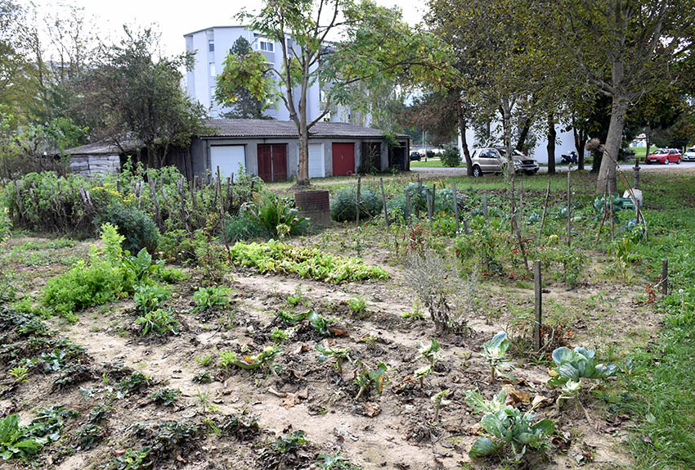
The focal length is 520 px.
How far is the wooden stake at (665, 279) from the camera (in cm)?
530.7
